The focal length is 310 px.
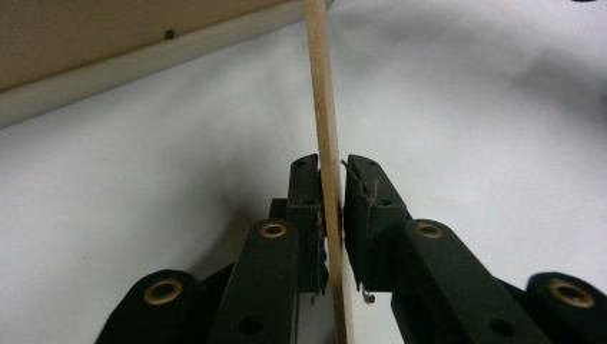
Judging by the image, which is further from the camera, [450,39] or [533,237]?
[450,39]

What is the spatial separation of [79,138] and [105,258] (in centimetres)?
6.5

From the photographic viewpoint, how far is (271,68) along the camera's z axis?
19.8 cm

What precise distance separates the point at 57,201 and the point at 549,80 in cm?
32.8

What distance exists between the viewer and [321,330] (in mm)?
124

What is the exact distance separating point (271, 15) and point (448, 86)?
5.16 inches

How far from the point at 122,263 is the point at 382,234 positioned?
0.109 metres

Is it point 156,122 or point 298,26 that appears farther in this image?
point 298,26

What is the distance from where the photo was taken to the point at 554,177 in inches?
7.49

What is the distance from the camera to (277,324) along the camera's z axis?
4.9cm

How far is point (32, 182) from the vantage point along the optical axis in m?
0.137

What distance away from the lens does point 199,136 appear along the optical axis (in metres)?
0.163

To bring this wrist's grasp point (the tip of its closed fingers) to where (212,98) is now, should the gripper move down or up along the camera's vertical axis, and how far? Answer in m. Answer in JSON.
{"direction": "up", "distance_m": 0.050}

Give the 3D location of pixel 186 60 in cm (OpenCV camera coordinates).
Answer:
(-7.1, -6.8, 18.8)

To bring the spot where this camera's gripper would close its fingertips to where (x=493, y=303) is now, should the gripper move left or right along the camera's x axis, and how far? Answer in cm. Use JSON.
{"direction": "right", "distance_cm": 2.2}

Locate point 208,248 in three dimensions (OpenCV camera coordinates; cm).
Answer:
(-4.2, 3.3, 13.5)

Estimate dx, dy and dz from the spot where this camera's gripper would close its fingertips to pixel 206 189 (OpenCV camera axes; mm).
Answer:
(-56, 1, 35)

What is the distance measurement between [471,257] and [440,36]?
235 mm

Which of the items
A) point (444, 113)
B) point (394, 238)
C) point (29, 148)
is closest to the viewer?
point (394, 238)

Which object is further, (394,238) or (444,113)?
(444,113)

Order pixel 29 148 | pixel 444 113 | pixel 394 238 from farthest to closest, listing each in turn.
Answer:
pixel 444 113, pixel 29 148, pixel 394 238

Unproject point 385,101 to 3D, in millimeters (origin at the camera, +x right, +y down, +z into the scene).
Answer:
(53, -46, 199)

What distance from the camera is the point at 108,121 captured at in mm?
159

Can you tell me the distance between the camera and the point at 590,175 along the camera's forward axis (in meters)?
0.196

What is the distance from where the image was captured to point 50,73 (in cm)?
15.2

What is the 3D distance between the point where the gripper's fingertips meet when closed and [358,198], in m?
0.029

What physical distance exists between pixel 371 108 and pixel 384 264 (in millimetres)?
133
